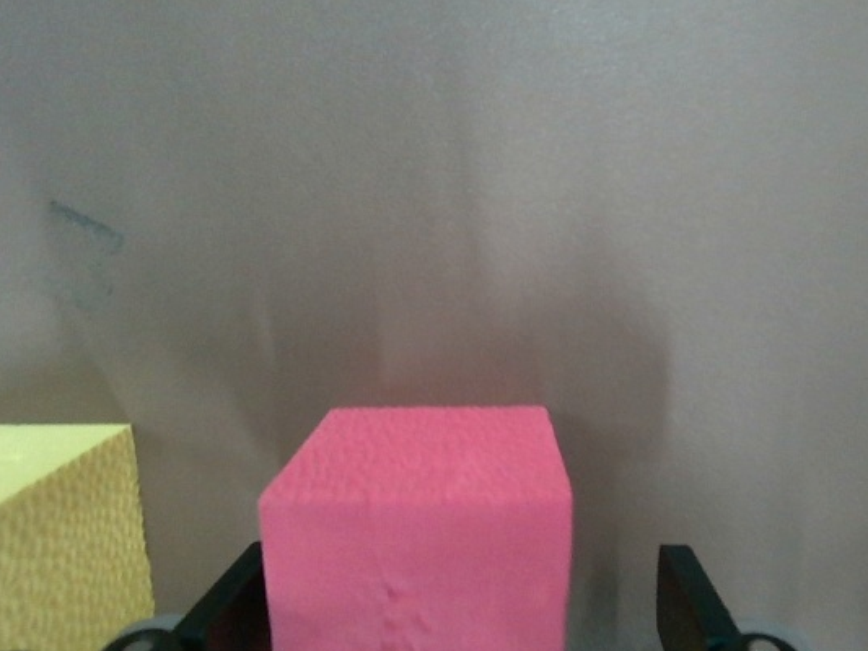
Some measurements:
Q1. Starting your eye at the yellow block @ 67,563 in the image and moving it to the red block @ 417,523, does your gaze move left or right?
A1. right

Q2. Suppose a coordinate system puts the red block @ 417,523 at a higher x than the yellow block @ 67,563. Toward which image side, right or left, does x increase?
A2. right

